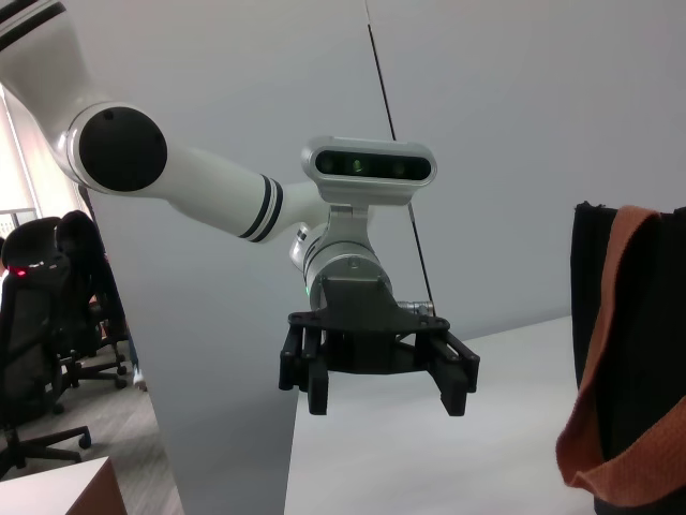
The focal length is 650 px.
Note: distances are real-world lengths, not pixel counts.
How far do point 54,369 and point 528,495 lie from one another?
2.68m

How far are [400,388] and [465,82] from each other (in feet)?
1.28

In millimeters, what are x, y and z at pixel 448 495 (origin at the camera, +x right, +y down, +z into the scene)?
(76, 183, 507)

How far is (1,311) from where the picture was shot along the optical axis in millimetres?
2423

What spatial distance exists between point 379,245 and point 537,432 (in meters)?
0.35

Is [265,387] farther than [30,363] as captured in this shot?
No

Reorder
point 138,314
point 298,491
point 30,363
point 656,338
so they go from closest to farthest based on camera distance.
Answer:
point 656,338
point 298,491
point 138,314
point 30,363

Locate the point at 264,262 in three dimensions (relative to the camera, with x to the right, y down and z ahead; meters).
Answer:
(-0.113, 0.004, 0.848)

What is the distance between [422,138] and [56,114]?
1.588 ft

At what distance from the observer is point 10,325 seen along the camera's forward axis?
2449 mm

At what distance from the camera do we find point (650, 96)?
828 mm

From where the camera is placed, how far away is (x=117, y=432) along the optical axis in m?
2.76

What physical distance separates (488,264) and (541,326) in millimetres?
105

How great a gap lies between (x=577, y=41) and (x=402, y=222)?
311mm

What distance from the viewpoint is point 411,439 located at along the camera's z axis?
612 mm

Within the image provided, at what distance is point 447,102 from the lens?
0.82 metres

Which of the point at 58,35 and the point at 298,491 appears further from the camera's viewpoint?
the point at 298,491

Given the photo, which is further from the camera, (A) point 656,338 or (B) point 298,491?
(B) point 298,491

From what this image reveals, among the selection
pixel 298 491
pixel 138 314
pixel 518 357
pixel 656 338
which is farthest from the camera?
pixel 138 314

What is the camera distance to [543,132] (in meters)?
0.83

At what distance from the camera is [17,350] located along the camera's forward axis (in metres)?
2.51

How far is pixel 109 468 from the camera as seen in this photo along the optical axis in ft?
4.17

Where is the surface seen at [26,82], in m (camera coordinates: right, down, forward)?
(-0.217, -0.119, 0.440)
